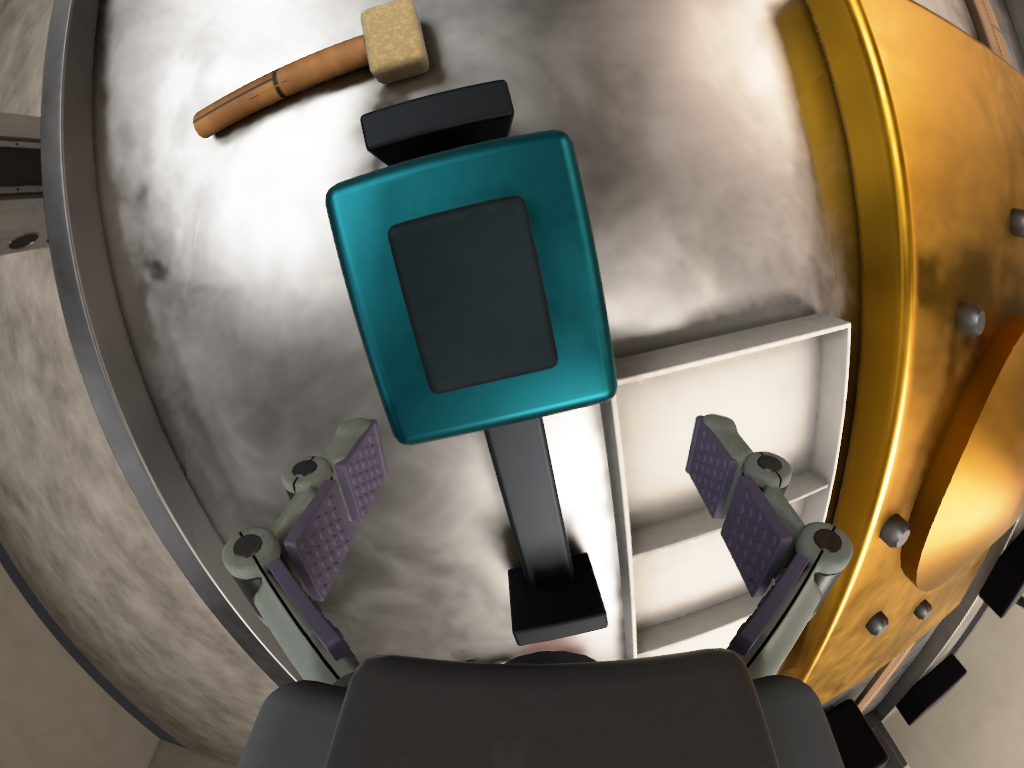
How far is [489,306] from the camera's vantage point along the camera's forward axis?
116mm

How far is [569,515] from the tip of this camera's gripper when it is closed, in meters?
0.116

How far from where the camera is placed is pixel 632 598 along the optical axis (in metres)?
0.228

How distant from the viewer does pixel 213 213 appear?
0.167 meters

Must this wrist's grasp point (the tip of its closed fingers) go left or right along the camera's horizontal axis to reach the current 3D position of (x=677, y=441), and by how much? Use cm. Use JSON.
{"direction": "right", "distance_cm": 8.4}

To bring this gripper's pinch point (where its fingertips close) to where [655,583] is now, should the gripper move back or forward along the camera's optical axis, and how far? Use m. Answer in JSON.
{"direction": "forward", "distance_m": 0.120}

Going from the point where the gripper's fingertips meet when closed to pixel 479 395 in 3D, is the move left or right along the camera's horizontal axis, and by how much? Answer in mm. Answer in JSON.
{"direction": "left", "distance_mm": 19}

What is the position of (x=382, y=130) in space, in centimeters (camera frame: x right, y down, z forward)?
(-4.4, -8.5, 11.9)

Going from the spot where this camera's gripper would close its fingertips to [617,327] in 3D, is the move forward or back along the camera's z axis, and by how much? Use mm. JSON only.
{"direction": "forward", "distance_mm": 63}

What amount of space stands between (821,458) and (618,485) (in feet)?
0.497

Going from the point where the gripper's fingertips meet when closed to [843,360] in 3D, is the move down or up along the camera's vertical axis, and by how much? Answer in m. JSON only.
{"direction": "up", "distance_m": 0.034}

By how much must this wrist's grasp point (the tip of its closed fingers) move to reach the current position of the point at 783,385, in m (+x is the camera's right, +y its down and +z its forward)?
(0.154, -0.020, 0.076)

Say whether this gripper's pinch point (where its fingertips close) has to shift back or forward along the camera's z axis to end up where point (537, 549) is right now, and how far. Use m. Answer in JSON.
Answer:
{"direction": "forward", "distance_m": 0.078}

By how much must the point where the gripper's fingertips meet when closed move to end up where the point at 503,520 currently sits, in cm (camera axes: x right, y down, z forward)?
(-1.3, 5.8, 9.6)

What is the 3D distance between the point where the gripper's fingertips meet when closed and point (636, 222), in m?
0.119

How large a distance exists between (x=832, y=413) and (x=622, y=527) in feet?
0.492

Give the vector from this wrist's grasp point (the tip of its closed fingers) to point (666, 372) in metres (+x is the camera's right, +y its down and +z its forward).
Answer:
(0.061, -0.026, 0.042)

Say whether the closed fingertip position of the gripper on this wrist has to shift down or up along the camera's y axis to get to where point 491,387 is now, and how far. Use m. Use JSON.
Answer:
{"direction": "up", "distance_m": 0.020}

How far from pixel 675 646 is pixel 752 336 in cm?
26.7

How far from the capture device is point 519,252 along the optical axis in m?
0.111
